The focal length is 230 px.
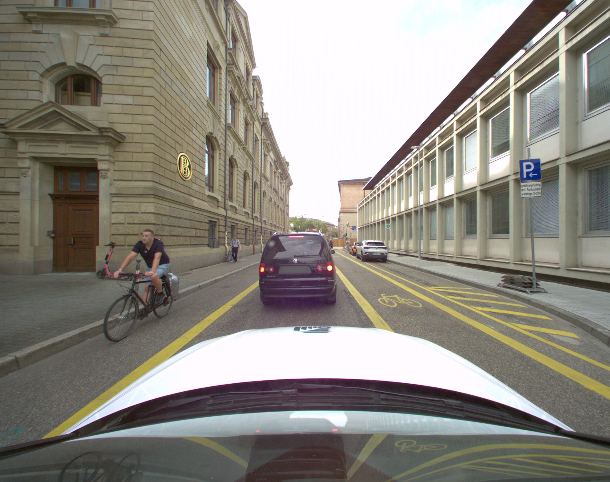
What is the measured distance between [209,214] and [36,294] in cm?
780

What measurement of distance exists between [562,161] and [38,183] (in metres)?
18.2

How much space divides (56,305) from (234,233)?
12955 millimetres

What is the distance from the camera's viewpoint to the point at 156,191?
8318mm

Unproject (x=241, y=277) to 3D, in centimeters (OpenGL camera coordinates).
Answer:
(-303, -165, -1016)

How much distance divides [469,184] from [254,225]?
17882 millimetres

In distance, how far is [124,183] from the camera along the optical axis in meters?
8.28

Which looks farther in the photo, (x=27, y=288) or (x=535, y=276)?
(x=535, y=276)

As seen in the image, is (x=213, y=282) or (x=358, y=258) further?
(x=358, y=258)

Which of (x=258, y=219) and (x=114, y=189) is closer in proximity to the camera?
(x=114, y=189)

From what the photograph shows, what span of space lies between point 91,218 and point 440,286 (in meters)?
13.0

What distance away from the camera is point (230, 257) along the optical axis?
47.9ft

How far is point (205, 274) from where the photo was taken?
9.91 meters

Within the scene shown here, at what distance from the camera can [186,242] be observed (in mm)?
10410

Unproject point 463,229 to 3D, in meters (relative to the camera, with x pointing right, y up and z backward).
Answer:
(9.02, 0.61, -13.31)

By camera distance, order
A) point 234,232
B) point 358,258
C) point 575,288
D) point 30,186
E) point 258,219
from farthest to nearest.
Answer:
point 258,219 → point 358,258 → point 234,232 → point 30,186 → point 575,288

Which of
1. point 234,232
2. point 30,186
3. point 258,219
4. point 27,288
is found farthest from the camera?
point 258,219

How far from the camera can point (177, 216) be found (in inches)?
382

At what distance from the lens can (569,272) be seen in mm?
7459

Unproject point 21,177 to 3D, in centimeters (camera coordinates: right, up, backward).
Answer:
(-1013, 216, -803)

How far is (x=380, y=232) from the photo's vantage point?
2908 cm

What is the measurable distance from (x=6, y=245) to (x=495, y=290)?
16.5 metres

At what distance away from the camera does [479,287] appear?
783cm
